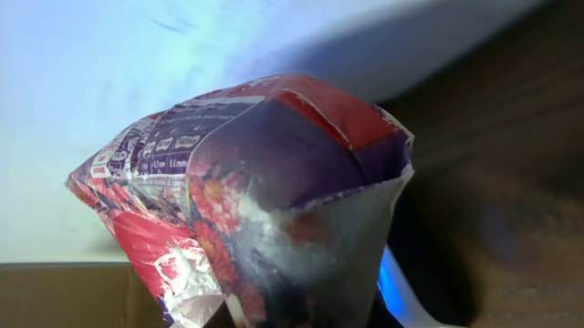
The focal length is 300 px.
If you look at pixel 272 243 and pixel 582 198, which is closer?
pixel 272 243

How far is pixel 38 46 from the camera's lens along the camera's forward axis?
15.9cm

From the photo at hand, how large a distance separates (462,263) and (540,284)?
0.117 ft

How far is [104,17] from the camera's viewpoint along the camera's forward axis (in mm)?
147

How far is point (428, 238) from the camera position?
0.620 feet

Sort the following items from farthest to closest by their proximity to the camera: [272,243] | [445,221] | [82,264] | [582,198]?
[82,264] > [445,221] > [582,198] > [272,243]

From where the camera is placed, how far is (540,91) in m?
0.16

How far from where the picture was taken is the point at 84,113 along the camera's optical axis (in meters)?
0.21

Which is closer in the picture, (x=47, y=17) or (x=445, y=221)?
(x=47, y=17)

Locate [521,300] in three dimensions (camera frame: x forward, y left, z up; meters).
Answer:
(0.147, -0.116, -0.069)

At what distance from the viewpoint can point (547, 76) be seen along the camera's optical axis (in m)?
0.16

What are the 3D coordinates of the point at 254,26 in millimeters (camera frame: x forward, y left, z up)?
(161, 19, 74)

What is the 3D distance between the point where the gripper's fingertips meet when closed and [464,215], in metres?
0.13

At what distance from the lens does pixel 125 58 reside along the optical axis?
0.564 feet

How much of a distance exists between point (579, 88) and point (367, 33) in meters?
0.11

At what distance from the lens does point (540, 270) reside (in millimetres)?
143

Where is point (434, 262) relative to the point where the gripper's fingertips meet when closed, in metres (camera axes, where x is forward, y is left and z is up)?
(0.087, -0.090, -0.027)

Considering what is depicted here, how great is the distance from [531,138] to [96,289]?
92.2cm

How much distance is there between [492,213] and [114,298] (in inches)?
34.87

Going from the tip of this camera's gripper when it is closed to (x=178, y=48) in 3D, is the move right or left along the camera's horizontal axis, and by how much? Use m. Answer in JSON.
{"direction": "left", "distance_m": 0.063}

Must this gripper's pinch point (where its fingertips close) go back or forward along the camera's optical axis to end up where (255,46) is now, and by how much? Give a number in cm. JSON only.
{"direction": "forward", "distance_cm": 7.9}

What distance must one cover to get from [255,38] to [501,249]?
7.00 inches

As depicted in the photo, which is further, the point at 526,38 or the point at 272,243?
the point at 526,38

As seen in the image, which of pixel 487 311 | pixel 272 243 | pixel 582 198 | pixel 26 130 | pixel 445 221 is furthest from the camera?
pixel 26 130

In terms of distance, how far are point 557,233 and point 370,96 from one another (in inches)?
5.58

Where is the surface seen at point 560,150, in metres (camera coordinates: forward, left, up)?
(0.146, -0.135, 0.006)

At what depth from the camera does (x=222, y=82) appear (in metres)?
0.20
